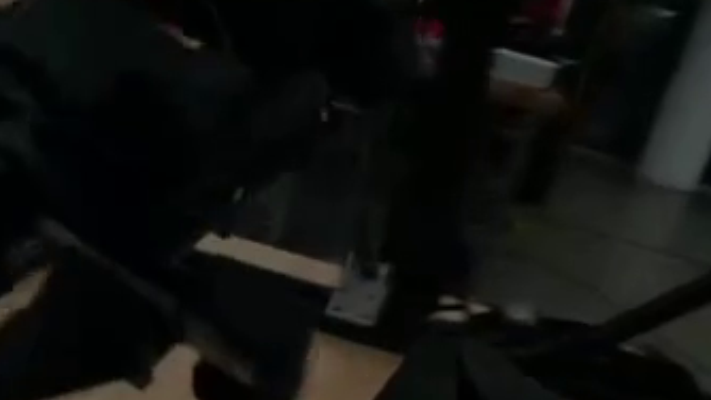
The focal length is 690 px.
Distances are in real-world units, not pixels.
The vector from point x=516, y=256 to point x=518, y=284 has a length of 16.5 inches.
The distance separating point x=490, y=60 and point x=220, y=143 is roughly 14.9 inches.
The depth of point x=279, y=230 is 120.5 inches.
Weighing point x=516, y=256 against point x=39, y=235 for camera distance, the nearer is point x=39, y=235.
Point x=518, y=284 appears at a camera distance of 132.2 inches.
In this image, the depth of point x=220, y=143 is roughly 9.6 inches.
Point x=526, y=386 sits 3.3 inches from the camera.
